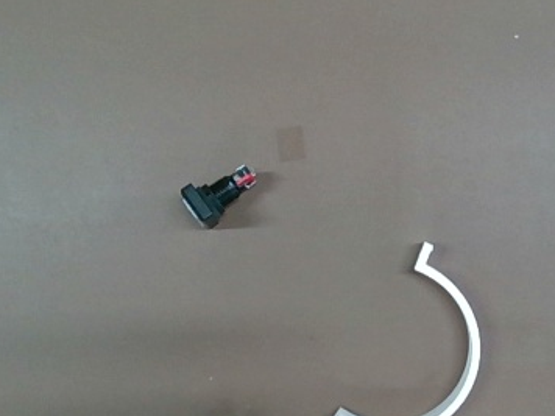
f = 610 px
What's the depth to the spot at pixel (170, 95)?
563 mm.
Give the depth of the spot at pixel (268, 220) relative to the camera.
543 mm.
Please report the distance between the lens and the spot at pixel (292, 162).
541 mm.
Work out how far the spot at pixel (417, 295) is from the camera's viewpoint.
517 mm.
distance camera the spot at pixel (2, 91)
591 mm.
